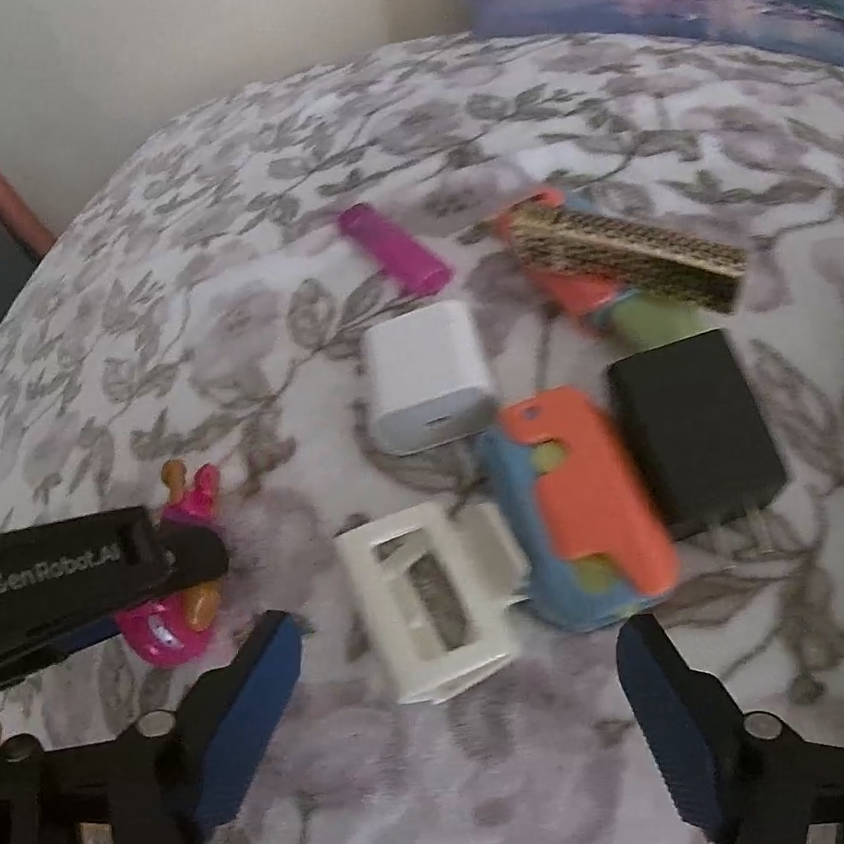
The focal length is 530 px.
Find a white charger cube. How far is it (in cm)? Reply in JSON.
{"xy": [428, 379], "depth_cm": 16.8}
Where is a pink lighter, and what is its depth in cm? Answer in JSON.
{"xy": [393, 258], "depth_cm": 22.6}
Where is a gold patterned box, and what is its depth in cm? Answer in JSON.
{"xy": [625, 258], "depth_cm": 15.7}
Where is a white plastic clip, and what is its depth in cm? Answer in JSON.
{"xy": [428, 602], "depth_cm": 14.7}
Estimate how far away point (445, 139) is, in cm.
27.5
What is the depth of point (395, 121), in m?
0.305
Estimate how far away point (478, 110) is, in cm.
28.3
